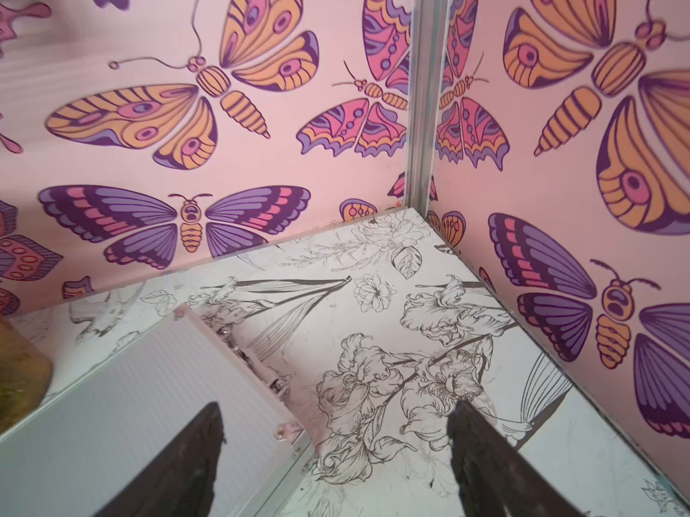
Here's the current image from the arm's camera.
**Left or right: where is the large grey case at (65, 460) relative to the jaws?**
Left.

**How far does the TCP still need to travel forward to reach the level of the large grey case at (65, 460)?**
7.1 cm.

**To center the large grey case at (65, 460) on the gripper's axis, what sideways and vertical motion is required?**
Left by 21.1 cm / down by 14.8 cm.

